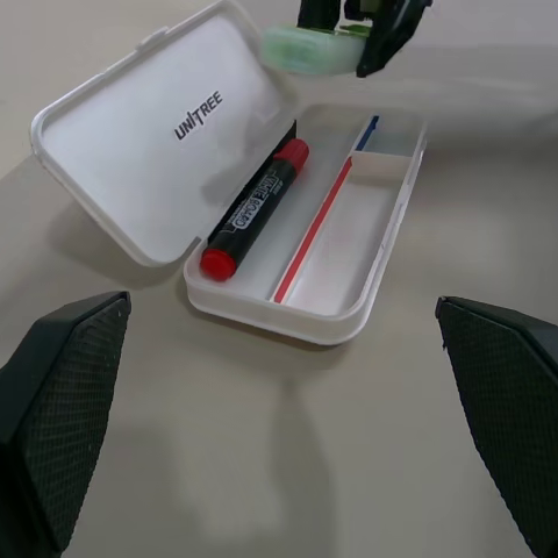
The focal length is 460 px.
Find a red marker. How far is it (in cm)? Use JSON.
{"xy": [229, 244], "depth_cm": 22.7}
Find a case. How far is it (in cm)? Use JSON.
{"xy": [155, 144], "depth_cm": 22.3}
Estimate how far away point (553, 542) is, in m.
0.064
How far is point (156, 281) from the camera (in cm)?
25.2
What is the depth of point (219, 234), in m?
0.235
